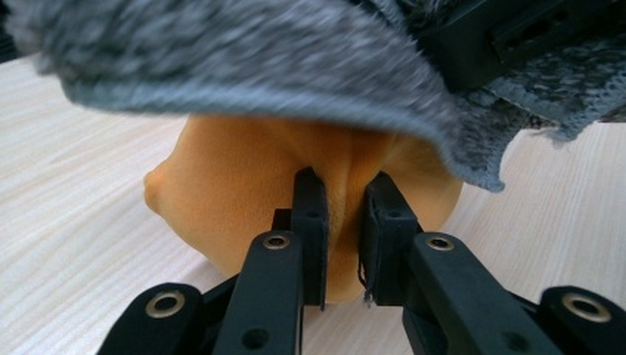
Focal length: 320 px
Is point x=561, y=278 in front of the orange cloth at x=238, y=200, as seen from the camera? Answer yes or no. no
How far away does point x=266, y=151 sit from the point where this was shot? (in cm) 10.1
camera to point x=80, y=147 distance pls
(in cm) 23.0
dist the orange cloth at x=238, y=200 to point x=80, y=147? (in cm) 18.9
